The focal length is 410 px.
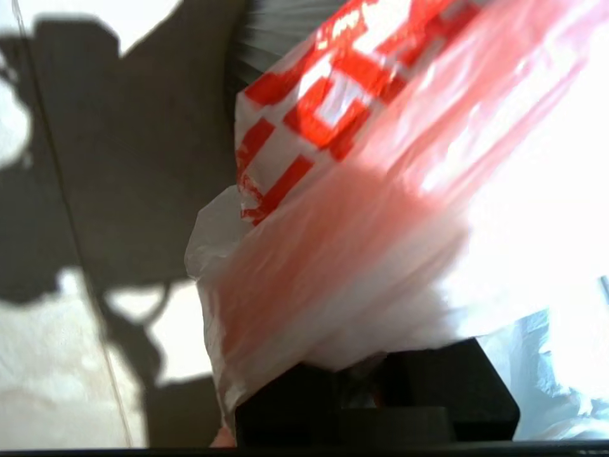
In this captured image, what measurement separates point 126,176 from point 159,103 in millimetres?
71

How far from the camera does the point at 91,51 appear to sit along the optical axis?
329 mm

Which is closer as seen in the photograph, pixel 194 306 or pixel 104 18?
pixel 104 18

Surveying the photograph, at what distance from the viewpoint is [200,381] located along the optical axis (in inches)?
17.64

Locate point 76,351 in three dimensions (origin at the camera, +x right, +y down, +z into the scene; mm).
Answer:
(-220, 119, 393)

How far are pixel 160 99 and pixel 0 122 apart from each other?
123 mm

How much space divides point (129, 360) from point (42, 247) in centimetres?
14.0

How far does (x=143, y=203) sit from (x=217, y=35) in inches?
6.47

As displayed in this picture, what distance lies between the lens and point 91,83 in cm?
33.7

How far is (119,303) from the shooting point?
39.9 centimetres

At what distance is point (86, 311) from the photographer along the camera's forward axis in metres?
0.39

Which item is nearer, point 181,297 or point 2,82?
point 2,82

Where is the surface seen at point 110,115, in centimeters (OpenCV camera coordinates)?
(-16.5, -9.5, 35.0)

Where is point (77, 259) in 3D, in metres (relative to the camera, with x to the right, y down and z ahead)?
(-0.209, 0.028, 0.377)

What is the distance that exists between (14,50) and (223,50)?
6.28 inches

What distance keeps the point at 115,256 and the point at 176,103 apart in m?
0.15

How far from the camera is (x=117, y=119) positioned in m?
0.35

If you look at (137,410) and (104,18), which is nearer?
(104,18)

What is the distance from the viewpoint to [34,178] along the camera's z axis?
34.3 cm

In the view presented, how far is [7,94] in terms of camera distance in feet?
1.05

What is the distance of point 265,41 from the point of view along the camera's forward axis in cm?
34.3
